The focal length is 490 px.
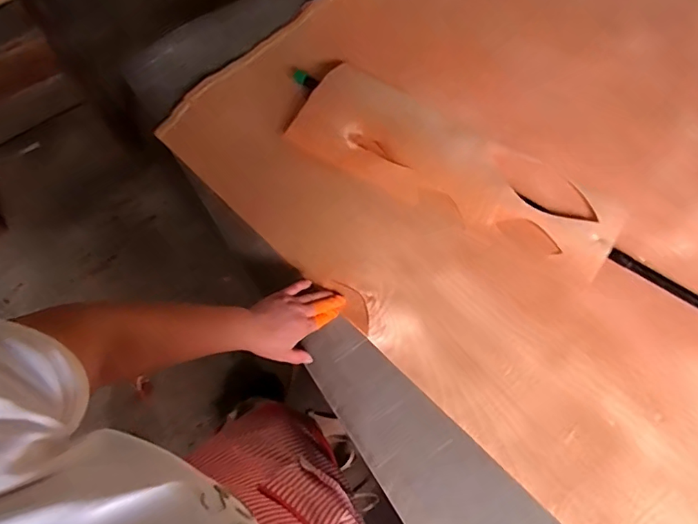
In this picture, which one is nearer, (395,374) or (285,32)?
(395,374)

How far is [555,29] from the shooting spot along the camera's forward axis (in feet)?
2.970

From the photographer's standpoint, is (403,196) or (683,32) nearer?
(403,196)

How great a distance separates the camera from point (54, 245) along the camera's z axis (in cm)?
177.8

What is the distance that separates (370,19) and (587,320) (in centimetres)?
63.4

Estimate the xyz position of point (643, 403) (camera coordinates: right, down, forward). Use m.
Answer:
(0.380, 0.183, 0.636)

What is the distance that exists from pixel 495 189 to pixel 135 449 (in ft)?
2.024

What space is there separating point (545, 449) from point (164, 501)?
518 mm

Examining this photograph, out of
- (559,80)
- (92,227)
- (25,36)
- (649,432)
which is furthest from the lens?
(92,227)

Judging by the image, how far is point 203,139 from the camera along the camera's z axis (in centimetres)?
84.4

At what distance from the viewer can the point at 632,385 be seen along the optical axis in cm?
64.5

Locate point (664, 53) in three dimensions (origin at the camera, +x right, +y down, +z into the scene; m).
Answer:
(0.561, -0.371, 0.873)

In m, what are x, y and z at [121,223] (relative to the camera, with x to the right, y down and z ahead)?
(-0.836, -0.143, 1.803)

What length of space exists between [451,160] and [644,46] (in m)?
0.446

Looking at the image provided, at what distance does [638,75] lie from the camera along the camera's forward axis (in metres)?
0.864

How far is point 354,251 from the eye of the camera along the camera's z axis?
2.478 ft

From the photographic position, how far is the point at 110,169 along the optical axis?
1858 mm

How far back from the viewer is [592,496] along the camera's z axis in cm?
60.4

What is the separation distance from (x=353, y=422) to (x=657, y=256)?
0.493 meters

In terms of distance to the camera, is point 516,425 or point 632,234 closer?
point 516,425

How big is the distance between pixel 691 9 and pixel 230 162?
87.9 cm

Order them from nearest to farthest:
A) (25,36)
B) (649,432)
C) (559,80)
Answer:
(649,432)
(559,80)
(25,36)

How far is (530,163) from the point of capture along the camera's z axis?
0.772 meters
